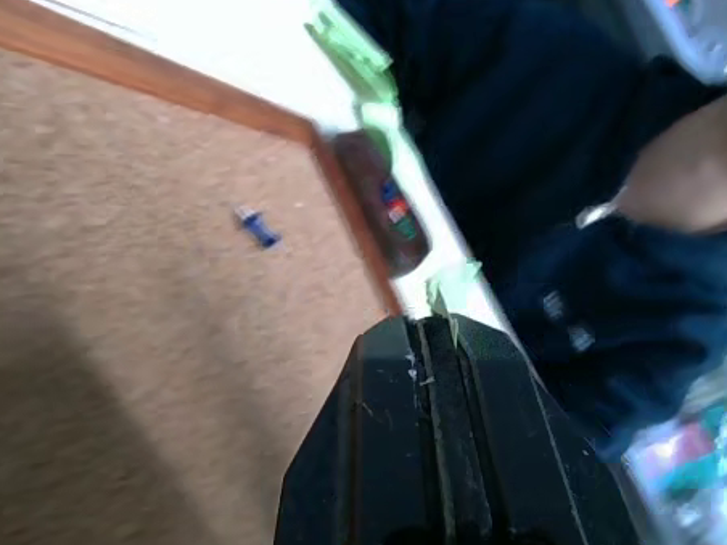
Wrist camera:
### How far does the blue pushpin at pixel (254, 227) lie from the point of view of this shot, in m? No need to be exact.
0.23

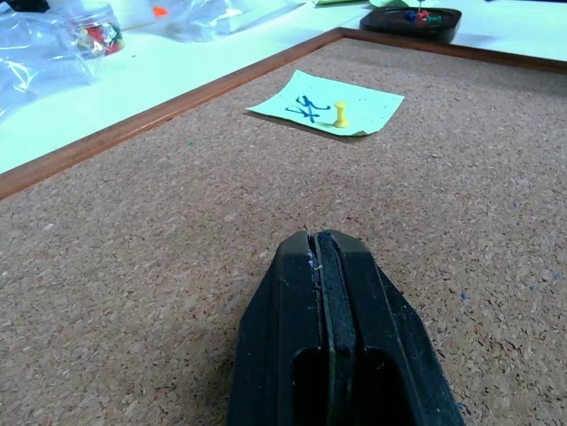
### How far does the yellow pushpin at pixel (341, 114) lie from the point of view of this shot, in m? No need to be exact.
0.19

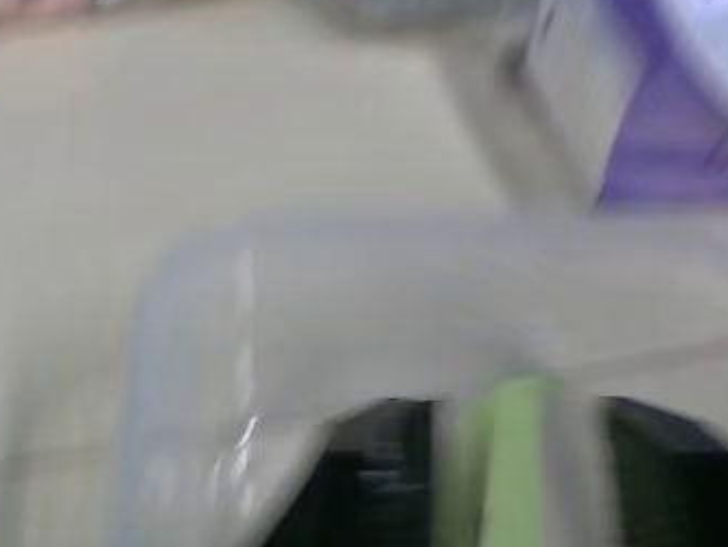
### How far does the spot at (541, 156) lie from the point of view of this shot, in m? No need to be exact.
0.35

